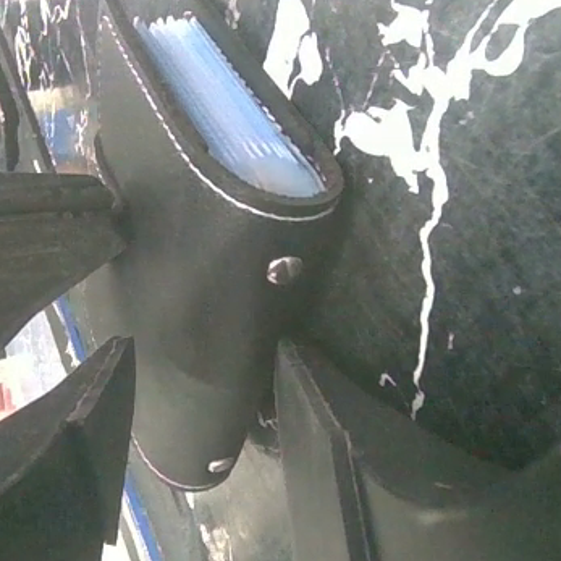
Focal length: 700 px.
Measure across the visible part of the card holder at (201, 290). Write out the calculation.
Physical size: about 11.2 cm
Edges: (197, 488), (224, 23)
Size in the image = sqrt((224 - 197)^2 + (488 - 23)^2) = 466 px
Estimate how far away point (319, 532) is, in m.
0.09
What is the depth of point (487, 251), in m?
0.10
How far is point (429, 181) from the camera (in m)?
0.10
